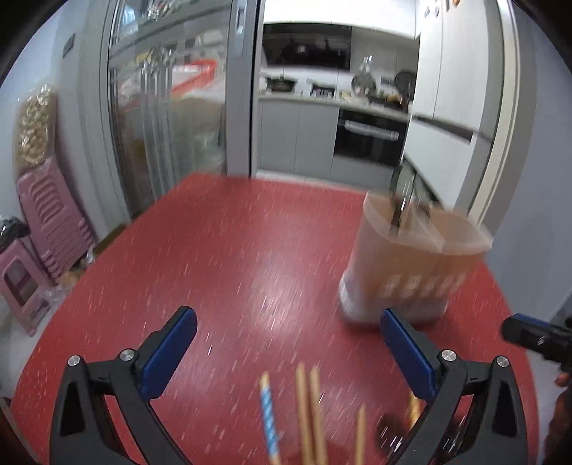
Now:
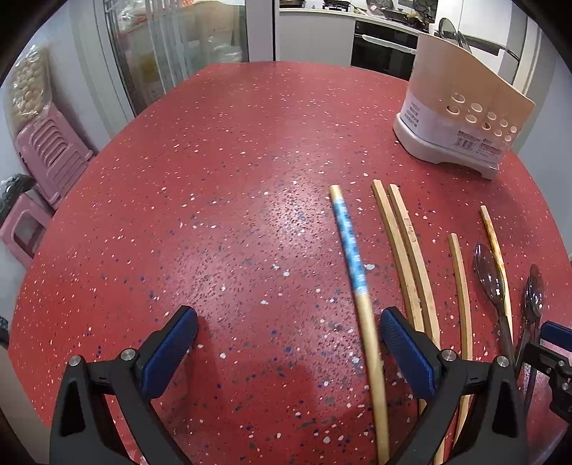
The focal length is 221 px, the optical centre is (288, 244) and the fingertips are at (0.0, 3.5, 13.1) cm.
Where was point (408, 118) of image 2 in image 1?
[348, 291]
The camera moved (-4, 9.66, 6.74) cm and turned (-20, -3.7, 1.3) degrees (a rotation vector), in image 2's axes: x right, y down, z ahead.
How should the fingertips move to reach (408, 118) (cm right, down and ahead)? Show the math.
Match in image 1: (348, 291)
Lens distortion: too large to triangulate
Depth by eye: about 17.8 cm
Right of the camera: about 12.5 cm
Down from the camera: about -13.1 cm
Offset = (right, down, depth) - fingertips = (12.5, -13.1, 17.8) - (0.0, 3.5, 13.1) = (12.5, -16.6, 4.7) cm
Is that point where the fingertips would close? no
